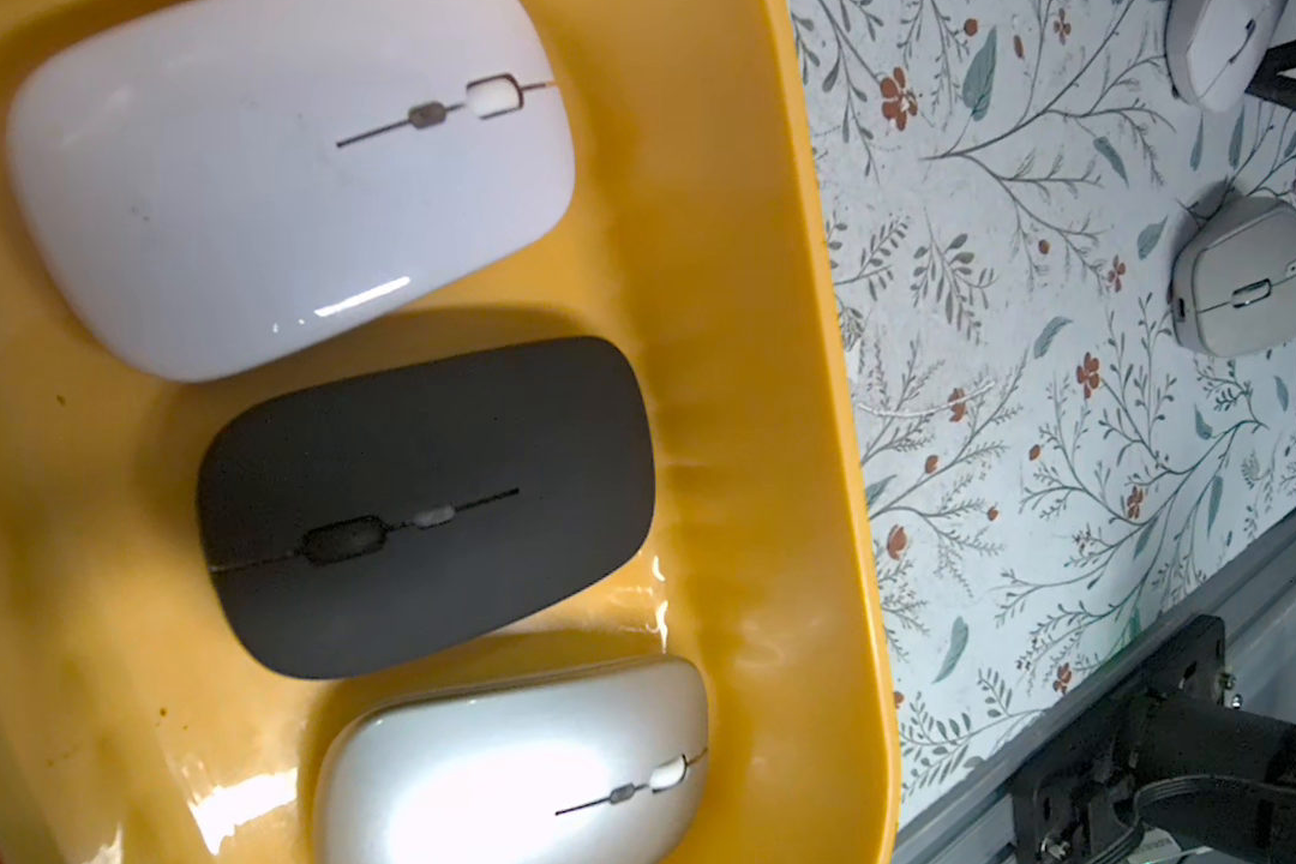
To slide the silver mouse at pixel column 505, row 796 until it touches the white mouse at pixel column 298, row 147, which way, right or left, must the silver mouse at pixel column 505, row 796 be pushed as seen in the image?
left
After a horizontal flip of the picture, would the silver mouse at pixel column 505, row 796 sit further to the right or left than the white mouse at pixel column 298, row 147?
left
